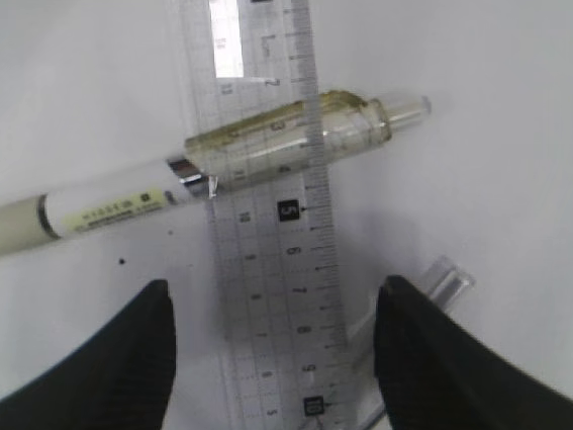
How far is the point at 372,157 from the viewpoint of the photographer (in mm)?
126

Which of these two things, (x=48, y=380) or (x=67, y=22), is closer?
(x=48, y=380)

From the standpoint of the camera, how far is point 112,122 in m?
0.122

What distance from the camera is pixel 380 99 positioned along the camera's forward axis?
121mm

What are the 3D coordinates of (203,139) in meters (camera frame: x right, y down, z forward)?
(-0.020, -0.018, 0.118)

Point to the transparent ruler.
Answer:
(266, 219)

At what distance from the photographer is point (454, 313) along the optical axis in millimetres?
135

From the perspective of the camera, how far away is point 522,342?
13.8 centimetres

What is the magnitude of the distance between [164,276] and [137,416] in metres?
0.044

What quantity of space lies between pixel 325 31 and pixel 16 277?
0.101 m

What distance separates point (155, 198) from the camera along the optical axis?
118 mm

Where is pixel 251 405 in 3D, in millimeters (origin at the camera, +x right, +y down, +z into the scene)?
(-10, 51, 138)

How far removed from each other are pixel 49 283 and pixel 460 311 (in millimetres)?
108

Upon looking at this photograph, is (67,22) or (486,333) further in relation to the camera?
(486,333)

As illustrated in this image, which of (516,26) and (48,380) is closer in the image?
(48,380)

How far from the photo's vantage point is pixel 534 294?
0.444ft

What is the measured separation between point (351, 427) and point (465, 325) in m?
0.041

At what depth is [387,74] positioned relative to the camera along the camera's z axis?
122 millimetres

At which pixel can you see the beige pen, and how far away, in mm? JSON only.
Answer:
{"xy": [205, 181], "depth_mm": 117}
